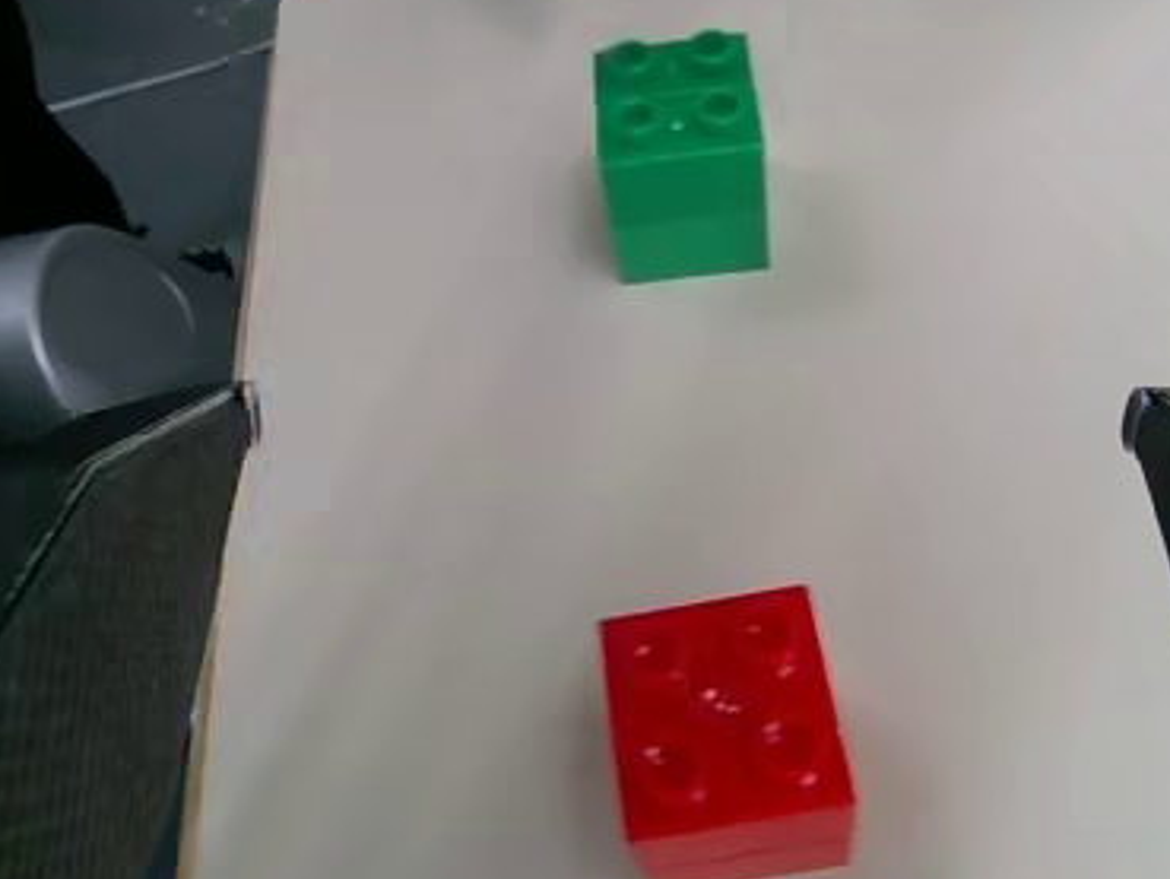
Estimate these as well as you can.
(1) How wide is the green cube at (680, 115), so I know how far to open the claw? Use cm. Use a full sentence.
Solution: Measured across, the green cube at (680, 115) comes to 3.0 centimetres.
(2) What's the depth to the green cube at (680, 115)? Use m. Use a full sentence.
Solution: The camera is separated from the green cube at (680, 115) by 0.236 metres.
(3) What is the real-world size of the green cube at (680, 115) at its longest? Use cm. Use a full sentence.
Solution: The longest measurement of the green cube at (680, 115) is around 4.6 centimetres.
